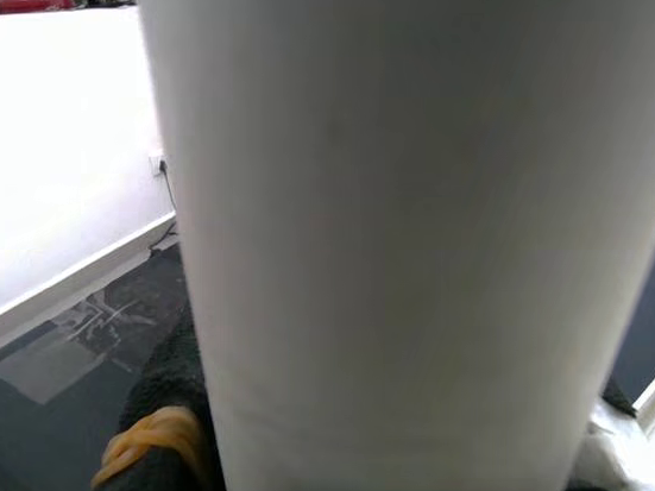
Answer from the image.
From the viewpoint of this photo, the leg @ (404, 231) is 4.9 centimeters away.
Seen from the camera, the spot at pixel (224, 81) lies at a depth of 4.7 centimeters.
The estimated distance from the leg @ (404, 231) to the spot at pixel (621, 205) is 2.3 centimeters.
